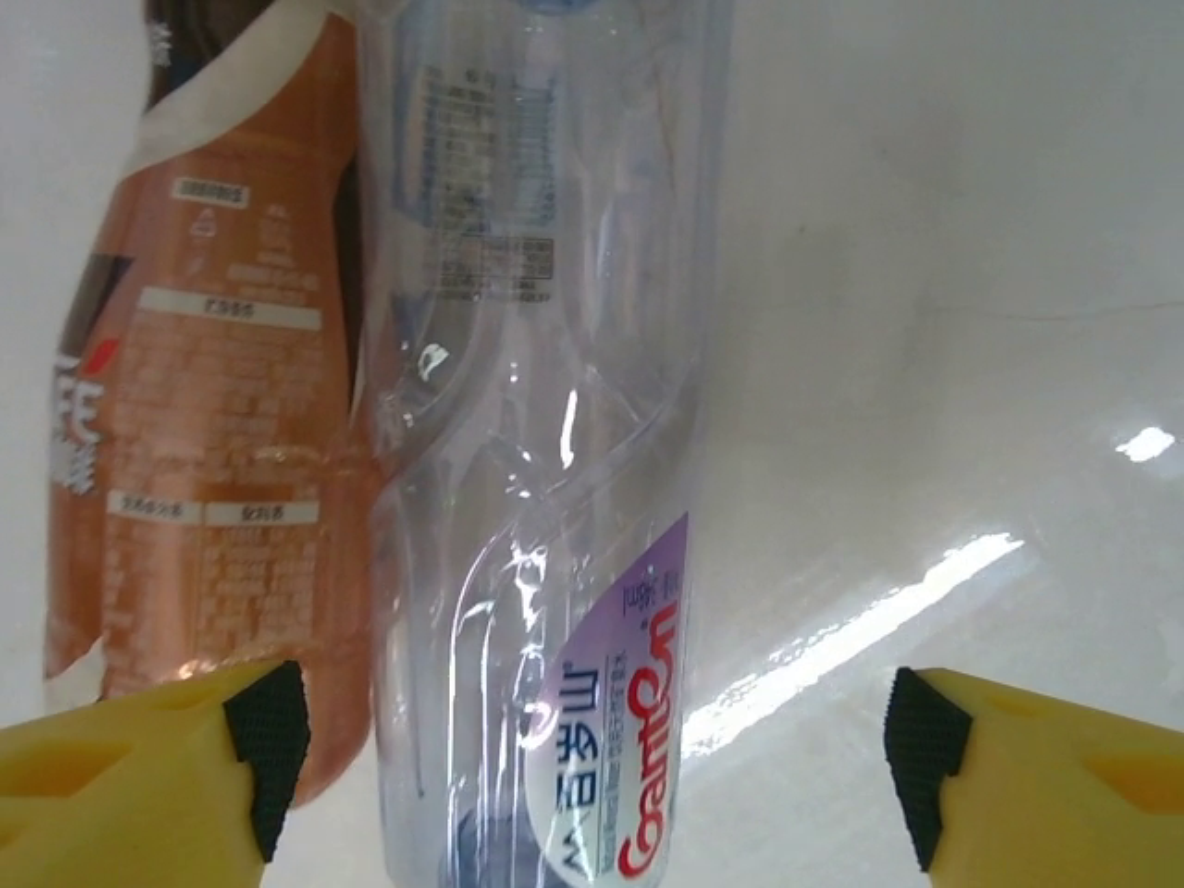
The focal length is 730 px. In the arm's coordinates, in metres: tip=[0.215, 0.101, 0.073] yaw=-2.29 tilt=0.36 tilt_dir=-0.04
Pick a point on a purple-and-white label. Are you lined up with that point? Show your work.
Purple-and-white label: at (602, 744)
Going straight down, the gripper lands at: (620, 654)
Offset right in the picture ~ -0.002 m
Offset up in the picture ~ -0.014 m
Picture right, in the arm's axes = (cos(yaw), sin(yaw)) = (cos(-2.29), sin(-2.29)) = (-0.659, -0.752)
Picture up, in the arm's axes = (-sin(yaw), cos(yaw)) = (0.752, -0.659)
Move = offset right * picture right + offset up * picture up = -0.002 * (-0.659, -0.752) + (-0.014) * (0.752, -0.659) = (-0.009, 0.011) m
Goal = tip + move = (0.215, 0.101) + (-0.009, 0.011) = (0.206, 0.112) m
Distance to move = sqrt((-0.009)**2 + 0.011**2) = 0.014 m
Lined up (within 0.02 m)? 0.014 < 0.02, so yes
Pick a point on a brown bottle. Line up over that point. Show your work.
Brown bottle: at (215, 485)
Going straight down, the gripper lands at: (620, 654)
Offset right in the picture ~ -0.062 m
Offset up in the picture ~ 0.024 m
Picture right, in the arm's axes = (cos(yaw), sin(yaw)) = (cos(-2.29), sin(-2.29)) = (-0.659, -0.752)
Picture up, in the arm's axes = (-sin(yaw), cos(yaw)) = (0.752, -0.659)
Move = offset right * picture right + offset up * picture up = -0.062 * (-0.659, -0.752) + 0.024 * (0.752, -0.659) = (0.059, 0.031) m
Goal = tip + move = (0.215, 0.101) + (0.059, 0.031) = (0.274, 0.132) m
Distance to move = sqrt(0.059**2 + 0.031**2) = 0.067 m
Lined up before the move (within 0.02 m)? 0.067 >= 0.02, so no
